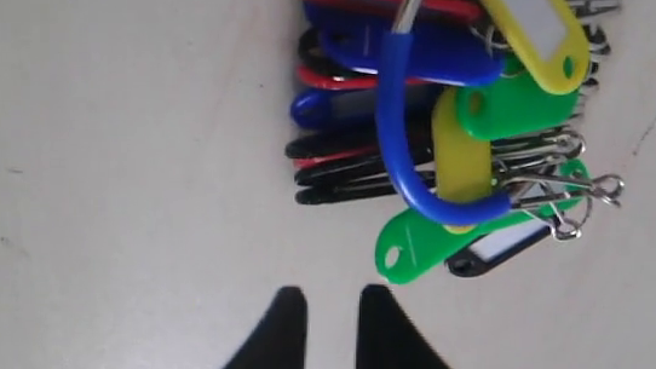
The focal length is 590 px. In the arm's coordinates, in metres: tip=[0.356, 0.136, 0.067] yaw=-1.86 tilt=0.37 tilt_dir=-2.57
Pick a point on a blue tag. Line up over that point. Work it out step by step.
Blue tag: at (446, 57)
Going straight down, the gripper lands at: (268, 149)
Offset right in the picture ≈ 0.040 m
Offset up in the picture ≈ 0.038 m
Picture right, in the arm's axes = (cos(yaw), sin(yaw)) = (cos(-1.86), sin(-1.86)) = (-0.285, -0.958)
Picture up, in the arm's axes = (-sin(yaw), cos(yaw)) = (0.958, -0.285)
Move = offset right × picture right + offset up × picture up = 0.040 × (-0.285, -0.958) + 0.038 × (0.958, -0.285) = (0.025, -0.049) m
Goal = tip + move = (0.356, 0.136) + (0.025, -0.049) = (0.381, 0.087) m
Distance to move = √(0.025² + (-0.049)²) = 0.055 m
Lined up to begin with (within 0.02 m)? 0.055 ≥ 0.02, so no
